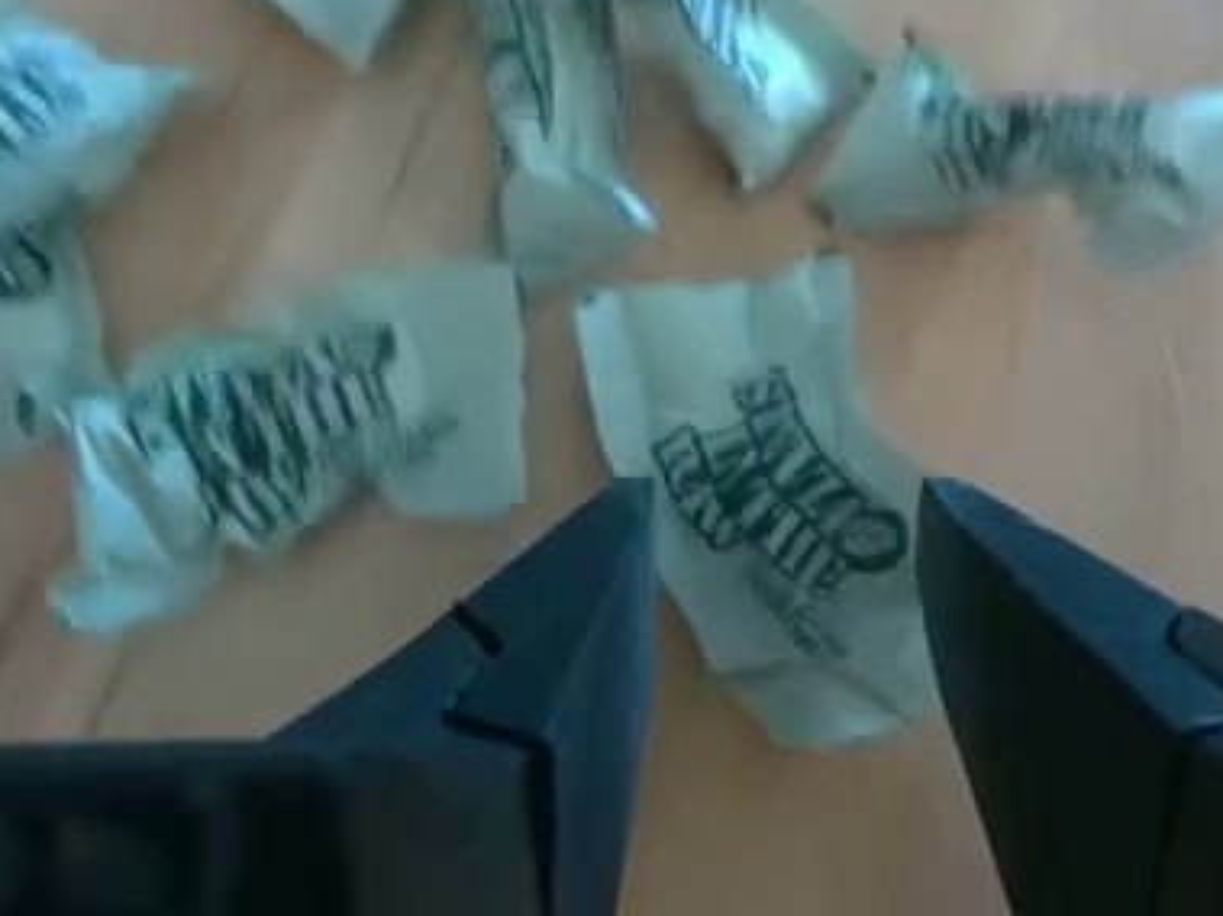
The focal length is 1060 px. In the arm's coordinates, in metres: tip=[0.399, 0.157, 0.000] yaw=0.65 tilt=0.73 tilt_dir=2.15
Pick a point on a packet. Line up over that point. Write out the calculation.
Packet: at (734, 424)
Where the gripper would land: (809, 542)
Gap right in the image ≈ -0.008 m
Gap up in the image ≈ 0.014 m
Image right, in the arm's axes = (cos(yaw), sin(yaw)) = (cos(0.65), sin(0.65)) = (0.796, 0.605)
Image up, in the arm's axes = (-sin(yaw), cos(yaw)) = (-0.605, 0.796)
Move = gap right × image right + gap up × image up = -0.008 × (0.796, 0.605) + 0.014 × (-0.605, 0.796) = (-0.015, 0.006) m
Target = tip + move = (0.399, 0.157) + (-0.015, 0.006) = (0.384, 0.163) m
Distance to move = √((-0.015)² + 0.006²) = 0.016 m
Already lined up (within 0.02 m)? 0.016 < 0.02, so yes
